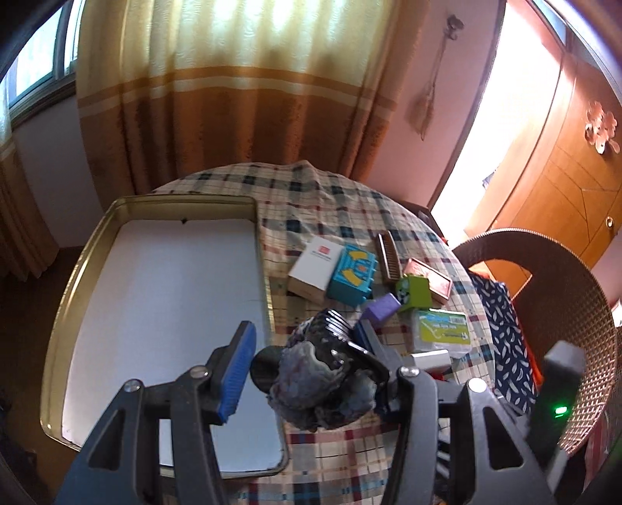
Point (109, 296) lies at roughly 19 centimeters from the camera.
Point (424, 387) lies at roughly 7 centimeters from the camera.
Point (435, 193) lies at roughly 102 centimeters from the camera.
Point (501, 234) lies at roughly 44 centimeters from the camera.
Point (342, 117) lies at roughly 58 centimeters from the camera.
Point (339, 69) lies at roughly 50 centimeters from the camera.
